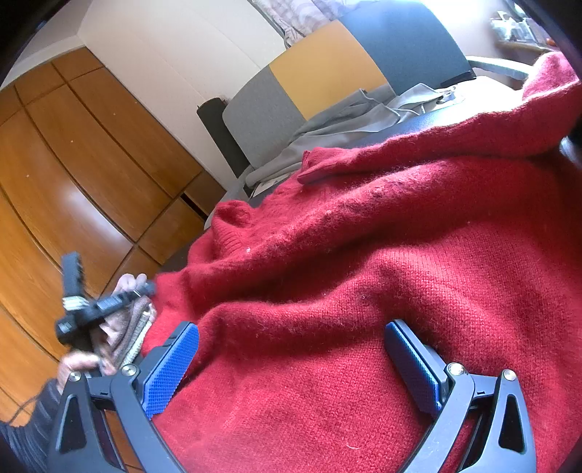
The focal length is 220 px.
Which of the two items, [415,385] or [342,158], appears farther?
[342,158]

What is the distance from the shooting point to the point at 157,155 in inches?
45.24

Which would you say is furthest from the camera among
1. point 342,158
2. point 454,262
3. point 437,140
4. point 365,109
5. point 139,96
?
point 139,96

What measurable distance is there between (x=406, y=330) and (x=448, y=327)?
0.065 feet

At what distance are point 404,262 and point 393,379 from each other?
0.196 ft

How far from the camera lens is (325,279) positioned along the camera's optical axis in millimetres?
148

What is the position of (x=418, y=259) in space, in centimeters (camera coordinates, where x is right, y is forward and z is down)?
(6.8, 10.6, 0.2)

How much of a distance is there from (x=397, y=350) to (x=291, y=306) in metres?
0.070

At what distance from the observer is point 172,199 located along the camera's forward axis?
1.197 metres

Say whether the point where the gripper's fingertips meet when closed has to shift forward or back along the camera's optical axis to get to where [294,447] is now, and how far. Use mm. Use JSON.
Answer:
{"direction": "back", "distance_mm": 50}

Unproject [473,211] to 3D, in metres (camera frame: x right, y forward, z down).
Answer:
(0.111, 0.101, -0.026)

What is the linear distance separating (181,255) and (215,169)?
38.25 inches

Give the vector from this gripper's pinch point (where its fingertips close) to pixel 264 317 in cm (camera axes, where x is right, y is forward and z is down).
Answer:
(-1.8, 1.0, 0.3)

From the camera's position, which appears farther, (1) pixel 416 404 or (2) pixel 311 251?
(2) pixel 311 251

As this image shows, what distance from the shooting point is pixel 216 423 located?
0.340 feet

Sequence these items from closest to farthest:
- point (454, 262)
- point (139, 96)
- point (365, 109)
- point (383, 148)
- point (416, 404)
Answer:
point (416, 404) < point (454, 262) < point (383, 148) < point (365, 109) < point (139, 96)

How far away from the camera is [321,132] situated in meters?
0.687

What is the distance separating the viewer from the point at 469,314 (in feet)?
0.235

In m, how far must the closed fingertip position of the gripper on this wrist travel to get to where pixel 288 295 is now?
0.032

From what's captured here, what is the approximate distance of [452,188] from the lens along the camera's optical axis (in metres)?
0.106

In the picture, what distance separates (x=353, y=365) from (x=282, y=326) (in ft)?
0.159

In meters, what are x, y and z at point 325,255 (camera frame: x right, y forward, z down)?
(0.024, 0.153, 0.000)

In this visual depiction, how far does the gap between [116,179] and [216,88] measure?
76.7 cm

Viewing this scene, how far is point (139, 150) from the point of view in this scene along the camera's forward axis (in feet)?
3.433

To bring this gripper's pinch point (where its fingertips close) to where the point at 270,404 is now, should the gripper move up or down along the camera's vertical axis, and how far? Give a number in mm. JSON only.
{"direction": "down", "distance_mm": 47}

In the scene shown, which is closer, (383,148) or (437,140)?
(437,140)

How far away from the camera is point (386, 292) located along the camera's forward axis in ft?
0.353
